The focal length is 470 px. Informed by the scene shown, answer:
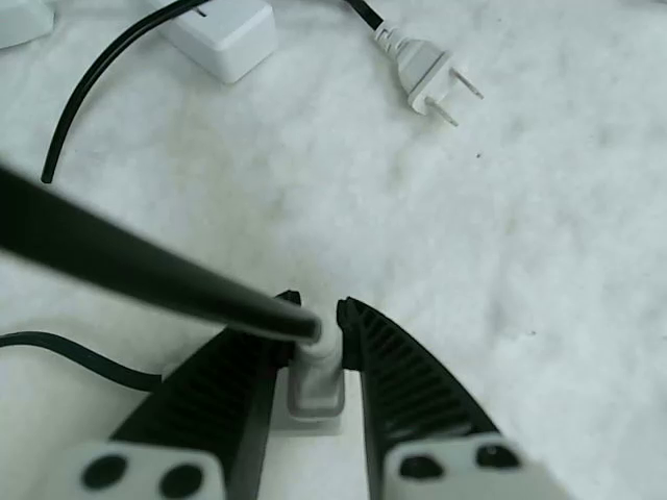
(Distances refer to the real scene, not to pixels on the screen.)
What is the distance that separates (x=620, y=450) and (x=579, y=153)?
0.105 m

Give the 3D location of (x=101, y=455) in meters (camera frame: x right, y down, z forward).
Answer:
(-0.036, 0.034, 0.075)

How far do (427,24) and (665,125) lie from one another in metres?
0.103

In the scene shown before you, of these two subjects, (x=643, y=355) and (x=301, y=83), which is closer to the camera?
(x=643, y=355)

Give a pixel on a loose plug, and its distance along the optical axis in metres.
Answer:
(427,76), 0.187 metres

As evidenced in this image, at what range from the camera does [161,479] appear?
0.233 feet

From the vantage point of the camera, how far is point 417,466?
7.6 centimetres

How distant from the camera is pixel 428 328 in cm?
16.7

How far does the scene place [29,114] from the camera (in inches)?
8.25

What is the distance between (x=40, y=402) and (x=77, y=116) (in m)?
0.118

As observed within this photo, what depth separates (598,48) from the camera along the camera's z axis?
195 mm

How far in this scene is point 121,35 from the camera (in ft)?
0.657

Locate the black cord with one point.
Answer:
(126, 266)

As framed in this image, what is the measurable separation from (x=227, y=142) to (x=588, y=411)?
0.540ft

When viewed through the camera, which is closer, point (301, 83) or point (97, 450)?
point (97, 450)

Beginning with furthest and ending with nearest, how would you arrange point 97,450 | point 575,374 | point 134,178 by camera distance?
point 134,178, point 575,374, point 97,450

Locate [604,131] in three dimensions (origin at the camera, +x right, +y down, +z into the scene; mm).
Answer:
(107, -43, 184)

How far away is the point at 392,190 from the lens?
181 mm

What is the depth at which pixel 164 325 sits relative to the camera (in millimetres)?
173
